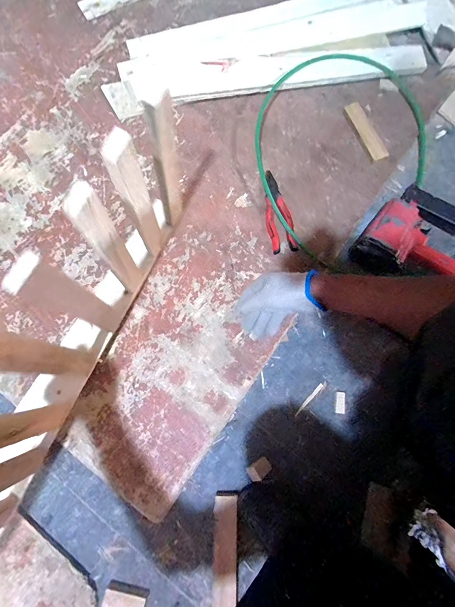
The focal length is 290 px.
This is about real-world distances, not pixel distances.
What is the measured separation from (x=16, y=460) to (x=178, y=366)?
0.283 meters

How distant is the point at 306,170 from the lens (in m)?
0.651

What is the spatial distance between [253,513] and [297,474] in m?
0.104

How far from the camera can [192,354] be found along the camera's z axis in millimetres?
568

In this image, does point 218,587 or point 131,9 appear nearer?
point 218,587

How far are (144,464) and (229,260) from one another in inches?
16.76

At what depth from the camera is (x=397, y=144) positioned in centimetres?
65.9

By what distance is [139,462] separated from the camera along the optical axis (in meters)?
0.528

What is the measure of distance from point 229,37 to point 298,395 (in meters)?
0.874

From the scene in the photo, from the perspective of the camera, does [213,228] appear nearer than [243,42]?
Yes

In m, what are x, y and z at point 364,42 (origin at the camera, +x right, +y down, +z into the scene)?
(0.339, -0.649, 0.711)

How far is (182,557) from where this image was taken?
51.1cm

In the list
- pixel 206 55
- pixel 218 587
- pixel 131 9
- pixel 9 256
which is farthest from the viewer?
pixel 131 9

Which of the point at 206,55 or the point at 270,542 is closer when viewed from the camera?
the point at 270,542

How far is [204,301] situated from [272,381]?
21.2 centimetres

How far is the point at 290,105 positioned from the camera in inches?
27.08

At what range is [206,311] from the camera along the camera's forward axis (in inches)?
23.10

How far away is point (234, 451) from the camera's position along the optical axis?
54.8cm

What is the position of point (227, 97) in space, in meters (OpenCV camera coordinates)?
(0.000, -0.505, 0.702)

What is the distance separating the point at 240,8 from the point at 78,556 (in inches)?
51.55

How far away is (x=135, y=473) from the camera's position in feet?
1.714

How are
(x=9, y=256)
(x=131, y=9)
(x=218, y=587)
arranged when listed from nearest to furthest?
1. (x=218, y=587)
2. (x=9, y=256)
3. (x=131, y=9)

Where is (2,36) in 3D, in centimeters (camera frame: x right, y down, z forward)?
(-59.1, -70.1, 75.3)
